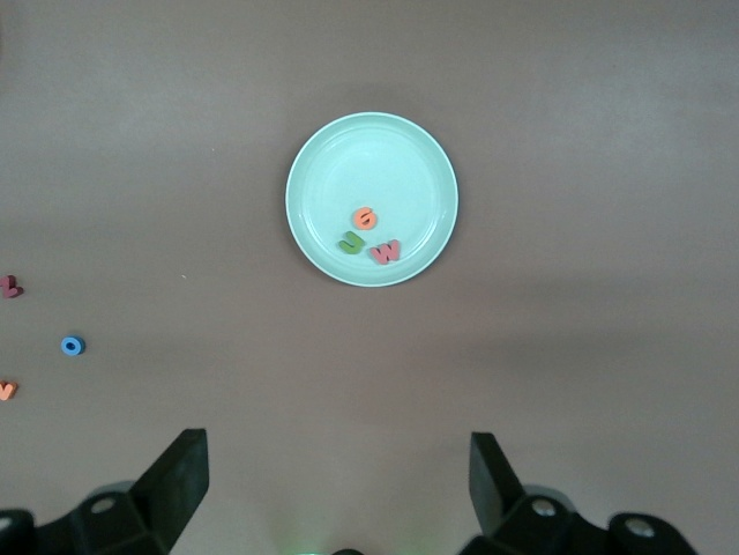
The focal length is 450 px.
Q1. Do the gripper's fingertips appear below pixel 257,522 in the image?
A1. No.

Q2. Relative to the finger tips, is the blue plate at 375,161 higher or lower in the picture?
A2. Higher.

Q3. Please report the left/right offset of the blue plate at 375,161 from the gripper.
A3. Right 1.8 centimetres.

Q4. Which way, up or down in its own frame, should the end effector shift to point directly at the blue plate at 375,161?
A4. Up.

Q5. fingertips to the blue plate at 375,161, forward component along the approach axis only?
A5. About 38.0 centimetres.

